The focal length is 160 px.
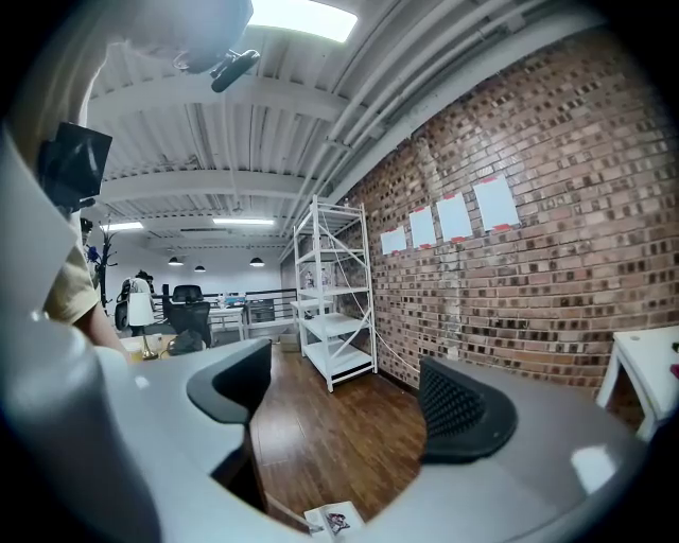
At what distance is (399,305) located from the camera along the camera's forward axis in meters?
1.399

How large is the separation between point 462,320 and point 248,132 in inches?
113.33

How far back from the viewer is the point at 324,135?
5.724ft

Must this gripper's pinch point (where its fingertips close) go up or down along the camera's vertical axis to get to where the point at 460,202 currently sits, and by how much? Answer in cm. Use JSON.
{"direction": "up", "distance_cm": 47.6}

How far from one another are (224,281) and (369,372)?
5319mm

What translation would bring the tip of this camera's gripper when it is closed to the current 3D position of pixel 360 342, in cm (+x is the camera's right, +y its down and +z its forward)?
(27.4, 93.0, 184.7)

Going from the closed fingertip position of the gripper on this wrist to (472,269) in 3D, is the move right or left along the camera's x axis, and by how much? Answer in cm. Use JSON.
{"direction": "right", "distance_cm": 83.9}

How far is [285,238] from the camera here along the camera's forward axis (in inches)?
204.19

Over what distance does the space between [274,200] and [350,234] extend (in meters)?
2.286

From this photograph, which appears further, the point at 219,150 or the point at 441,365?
the point at 219,150

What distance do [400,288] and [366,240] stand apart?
0.668 m

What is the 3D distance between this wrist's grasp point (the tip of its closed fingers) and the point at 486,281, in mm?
1098

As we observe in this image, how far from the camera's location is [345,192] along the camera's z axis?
2.240 metres

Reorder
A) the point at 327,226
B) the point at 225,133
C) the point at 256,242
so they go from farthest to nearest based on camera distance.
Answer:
the point at 256,242 > the point at 327,226 > the point at 225,133

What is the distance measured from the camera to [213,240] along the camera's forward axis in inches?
178.83

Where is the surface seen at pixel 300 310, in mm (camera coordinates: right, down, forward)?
(-574, 654, 2297)

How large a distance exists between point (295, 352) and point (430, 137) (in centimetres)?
311.9

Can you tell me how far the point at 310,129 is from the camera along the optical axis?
5.378ft

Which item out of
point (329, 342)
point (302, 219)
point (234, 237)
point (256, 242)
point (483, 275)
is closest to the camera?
point (483, 275)

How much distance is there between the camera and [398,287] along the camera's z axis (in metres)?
1.413

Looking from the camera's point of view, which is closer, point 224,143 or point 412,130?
point 412,130

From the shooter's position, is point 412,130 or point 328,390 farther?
point 328,390

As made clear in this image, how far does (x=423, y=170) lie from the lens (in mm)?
1092

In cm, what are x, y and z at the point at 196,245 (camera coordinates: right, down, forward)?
(-473.9, -68.5, 428.3)

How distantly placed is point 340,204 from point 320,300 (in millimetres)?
1602

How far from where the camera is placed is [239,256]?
5.036 m

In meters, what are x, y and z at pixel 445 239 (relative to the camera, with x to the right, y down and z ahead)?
(0.739, -0.189, 1.001)
